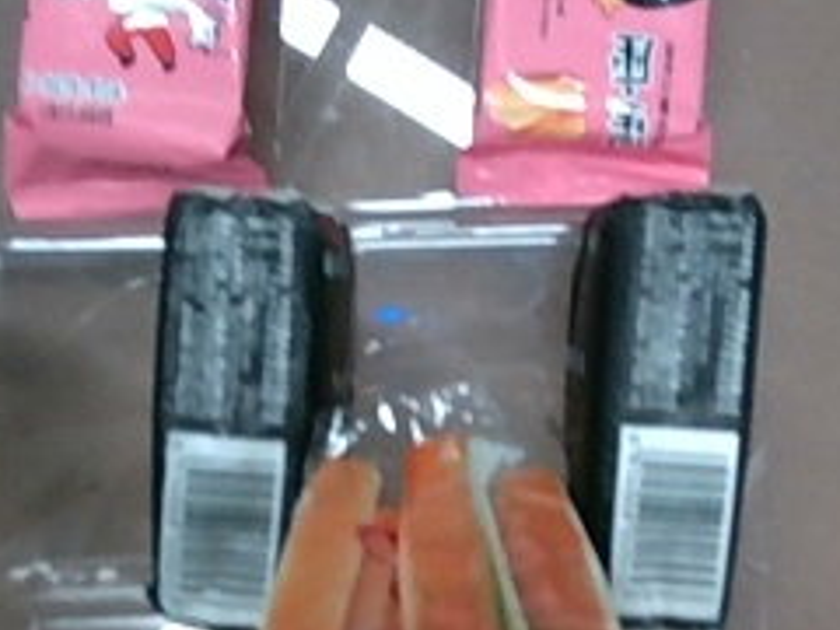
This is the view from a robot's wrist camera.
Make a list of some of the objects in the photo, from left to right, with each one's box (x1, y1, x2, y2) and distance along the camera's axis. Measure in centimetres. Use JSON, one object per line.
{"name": "black box with barcode", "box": [154, 192, 354, 630], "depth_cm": 21.8}
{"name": "black box with barcode", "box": [567, 192, 766, 630], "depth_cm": 22.0}

